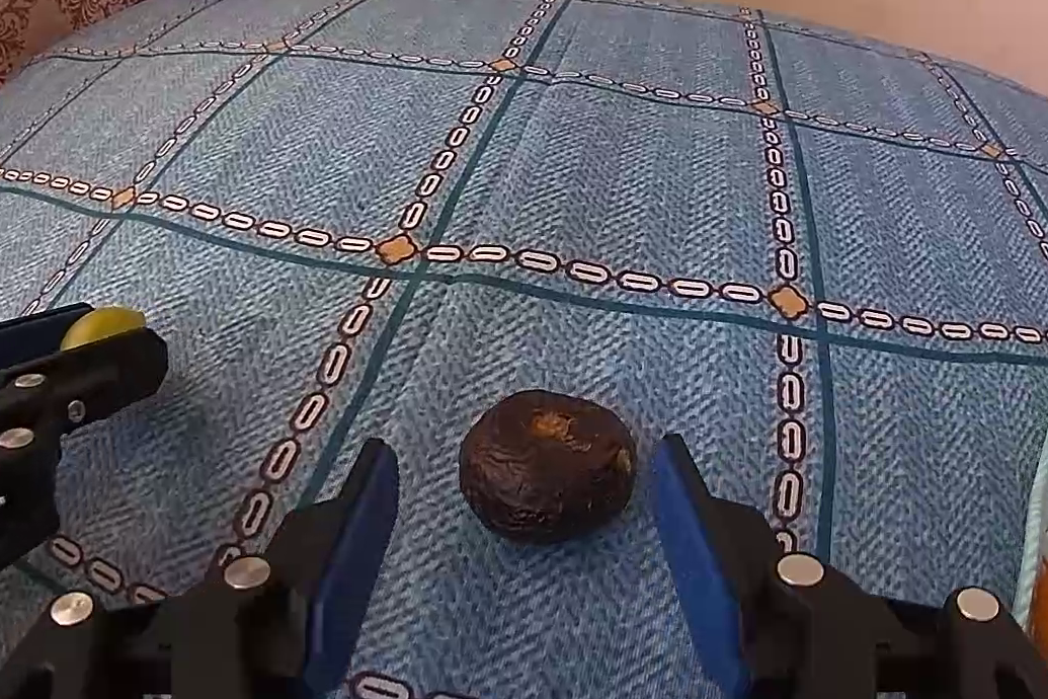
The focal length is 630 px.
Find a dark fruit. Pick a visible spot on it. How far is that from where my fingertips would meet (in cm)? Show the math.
Where the fingertips would meet: at (527, 464), depth ≈ 12.9 cm
Dark fruit: at (549, 466), depth ≈ 12.5 cm
Forward = object depth − fingertip depth = 12.5 − 12.9 = -0.4 cm
Right of the fingertips ≈ 0.4 cm
Down from the fingertips ≈ -0.1 cm
Straight-line distance = √(forward² + right² + down²) = √((-0.4)² + 0.4² + (-0.1)²) = 0.6 cm
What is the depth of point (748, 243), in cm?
20.0
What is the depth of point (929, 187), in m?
0.227
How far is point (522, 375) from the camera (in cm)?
16.9
